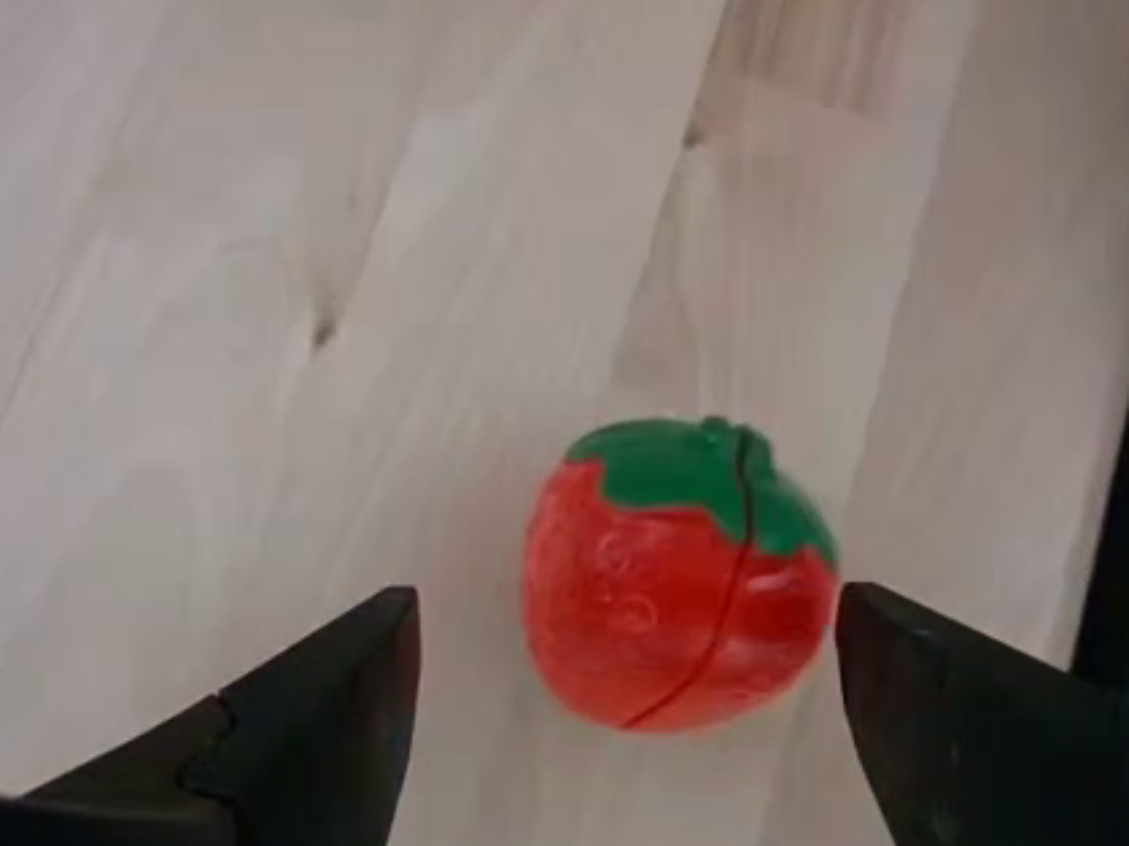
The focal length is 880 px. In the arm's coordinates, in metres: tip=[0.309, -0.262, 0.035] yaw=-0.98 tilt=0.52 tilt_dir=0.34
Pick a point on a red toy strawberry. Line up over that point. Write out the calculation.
Red toy strawberry: pixel (677, 540)
Spot straight below the gripper: (596, 624)
Error right in the picture ~ 0.009 m
Error up in the picture ~ 0.011 m
Picture right, in the arm's axes = (cos(yaw), sin(yaw)) = (cos(-0.98), sin(-0.98)) = (0.557, -0.830)
Picture up, in the arm's axes = (-sin(yaw), cos(yaw)) = (0.830, 0.557)
Move = error right * picture right + error up * picture up = 0.009 * (0.557, -0.830) + 0.011 * (0.830, 0.557) = (0.014, -0.001) m
Goal = tip + move = (0.309, -0.262) + (0.014, -0.001) = (0.323, -0.263) m
Length of the move = sqrt(0.014**2 + (-0.001)**2) = 0.014 m
Lined up before moving (within 0.02 m)? 0.014 < 0.02, so yes
